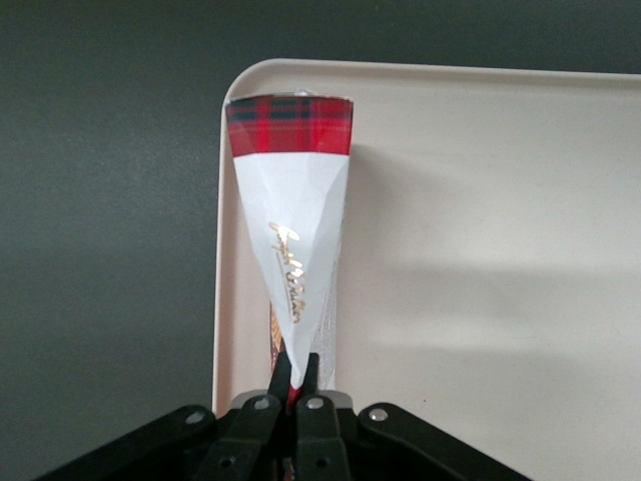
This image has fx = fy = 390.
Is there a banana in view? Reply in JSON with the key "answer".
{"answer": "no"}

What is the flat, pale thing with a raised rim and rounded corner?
A tray

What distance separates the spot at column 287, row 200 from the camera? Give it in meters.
0.127

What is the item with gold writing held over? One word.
Tray

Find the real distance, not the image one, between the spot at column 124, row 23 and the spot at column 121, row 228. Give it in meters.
0.127

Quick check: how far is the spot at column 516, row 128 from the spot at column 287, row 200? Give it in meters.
0.178

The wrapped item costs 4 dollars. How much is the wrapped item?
4 dollars

